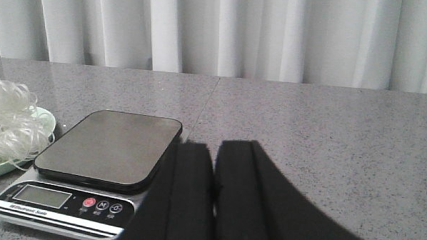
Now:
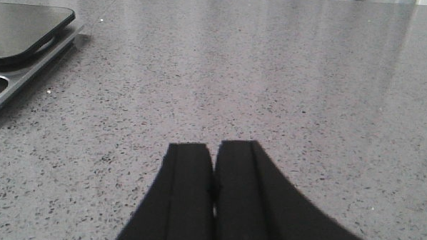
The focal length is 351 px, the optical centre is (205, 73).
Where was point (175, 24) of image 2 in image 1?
[266, 127]
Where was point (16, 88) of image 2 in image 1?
hidden
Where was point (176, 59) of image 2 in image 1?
hidden
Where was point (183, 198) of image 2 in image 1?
on the gripper
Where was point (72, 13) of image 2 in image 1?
[181, 126]
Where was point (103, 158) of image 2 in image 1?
out of view
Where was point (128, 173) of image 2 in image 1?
out of view
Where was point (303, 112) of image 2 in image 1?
out of view
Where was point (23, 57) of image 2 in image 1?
[146, 182]
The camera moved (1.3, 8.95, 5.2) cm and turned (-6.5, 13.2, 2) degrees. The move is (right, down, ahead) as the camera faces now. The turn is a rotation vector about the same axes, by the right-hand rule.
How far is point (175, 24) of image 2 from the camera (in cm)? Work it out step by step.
In image 1: (266, 127)
Lens distortion: small
Without the rotation = (266, 127) rotated by (6.5, -13.2, -2) degrees = (185, 85)
Parallax in y = 85 - 24 = 61 px
Pixels from centre = 85 - 73 = 12 px
Depth = (focal length * move down - pixels from centre * move ahead) / parallax = (351 * 8.95 - 12 * 5.2) / 61 = (3141.45 - 62.4) / 61 = 3079.05 / 61 = 50.5 cm
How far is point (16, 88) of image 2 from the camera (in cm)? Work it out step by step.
In image 1: hidden, so can't triangulate
Depth by eye ≈ 28.2 cm
